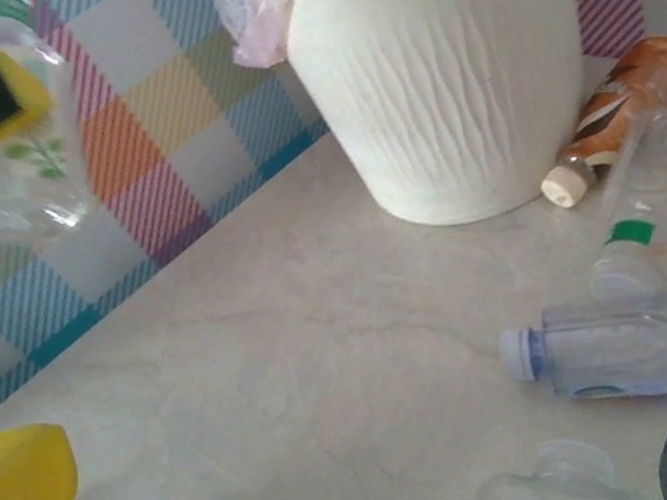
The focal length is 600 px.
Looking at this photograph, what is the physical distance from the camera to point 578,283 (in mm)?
423

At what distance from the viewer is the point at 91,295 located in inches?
27.89

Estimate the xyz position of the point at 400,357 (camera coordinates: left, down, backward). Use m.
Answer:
(-0.050, 0.080, -0.446)

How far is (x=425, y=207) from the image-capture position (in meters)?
0.517

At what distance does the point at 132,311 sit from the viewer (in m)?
0.639

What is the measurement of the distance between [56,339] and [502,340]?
0.545m

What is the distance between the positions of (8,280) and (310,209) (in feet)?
1.095

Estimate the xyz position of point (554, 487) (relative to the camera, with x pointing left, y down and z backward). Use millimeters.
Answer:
(-109, 117, -290)

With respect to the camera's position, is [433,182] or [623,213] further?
[433,182]

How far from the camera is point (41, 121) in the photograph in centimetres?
28.8

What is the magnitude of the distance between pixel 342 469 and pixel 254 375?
0.126 meters

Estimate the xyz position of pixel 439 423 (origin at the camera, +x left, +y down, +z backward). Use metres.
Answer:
(-0.070, 0.115, -0.394)

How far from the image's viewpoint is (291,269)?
57.4cm

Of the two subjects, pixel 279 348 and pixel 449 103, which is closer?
pixel 449 103

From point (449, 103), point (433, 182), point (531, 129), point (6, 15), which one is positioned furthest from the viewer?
point (433, 182)

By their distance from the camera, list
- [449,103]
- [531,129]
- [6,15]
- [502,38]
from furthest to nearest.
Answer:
[531,129] > [449,103] > [502,38] > [6,15]

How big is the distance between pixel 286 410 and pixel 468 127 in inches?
10.02

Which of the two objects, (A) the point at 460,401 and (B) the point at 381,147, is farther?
(B) the point at 381,147

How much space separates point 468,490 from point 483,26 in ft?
0.969

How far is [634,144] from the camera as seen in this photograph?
42.2 cm

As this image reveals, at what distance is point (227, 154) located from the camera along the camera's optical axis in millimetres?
744

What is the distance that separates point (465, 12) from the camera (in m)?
0.378

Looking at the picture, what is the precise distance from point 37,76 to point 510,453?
335 millimetres
